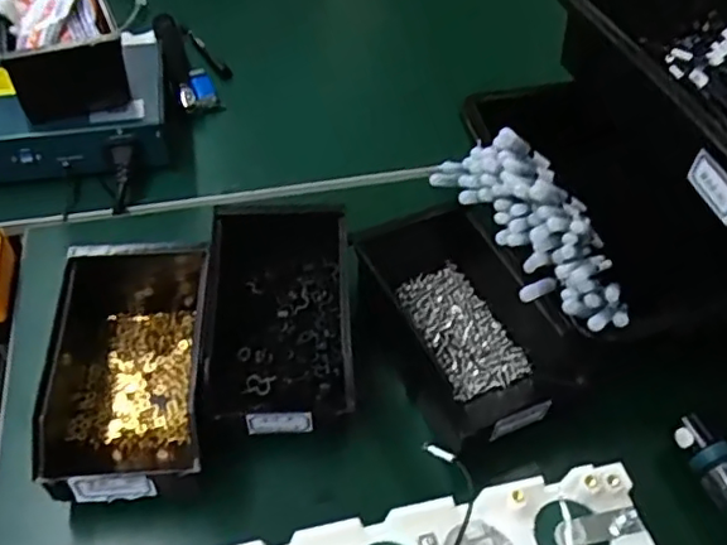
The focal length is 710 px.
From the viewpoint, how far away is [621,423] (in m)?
0.500

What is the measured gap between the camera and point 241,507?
46.4 cm

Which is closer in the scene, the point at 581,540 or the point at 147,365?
the point at 581,540

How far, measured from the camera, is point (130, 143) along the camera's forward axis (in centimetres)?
65.5

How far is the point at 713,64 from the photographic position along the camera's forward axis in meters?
0.652

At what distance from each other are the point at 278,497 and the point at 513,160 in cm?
28.1

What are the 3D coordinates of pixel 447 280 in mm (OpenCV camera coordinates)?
(69, 7, 588)

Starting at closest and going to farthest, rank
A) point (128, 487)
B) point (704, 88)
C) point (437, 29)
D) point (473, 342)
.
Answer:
1. point (128, 487)
2. point (473, 342)
3. point (704, 88)
4. point (437, 29)

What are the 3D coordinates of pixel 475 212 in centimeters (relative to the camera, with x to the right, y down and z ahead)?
(8.7, -4.7, 56.0)

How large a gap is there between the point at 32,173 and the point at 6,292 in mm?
149

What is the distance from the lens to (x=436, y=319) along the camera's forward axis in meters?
0.567

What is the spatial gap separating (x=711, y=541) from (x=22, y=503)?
449 millimetres

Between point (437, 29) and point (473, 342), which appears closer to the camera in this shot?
point (473, 342)

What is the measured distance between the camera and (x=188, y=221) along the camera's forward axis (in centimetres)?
62.5

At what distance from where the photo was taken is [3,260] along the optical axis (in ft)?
1.866

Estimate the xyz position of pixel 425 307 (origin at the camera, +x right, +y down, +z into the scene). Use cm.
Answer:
(5.0, 2.8, 57.3)

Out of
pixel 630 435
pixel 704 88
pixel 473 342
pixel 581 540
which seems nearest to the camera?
pixel 581 540

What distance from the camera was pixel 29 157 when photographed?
64.8cm

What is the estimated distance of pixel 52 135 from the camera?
64.1 centimetres

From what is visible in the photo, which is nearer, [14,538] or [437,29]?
[14,538]

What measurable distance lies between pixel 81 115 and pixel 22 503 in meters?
0.362

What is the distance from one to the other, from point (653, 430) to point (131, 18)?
29.44 inches

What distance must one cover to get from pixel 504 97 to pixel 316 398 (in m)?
0.344
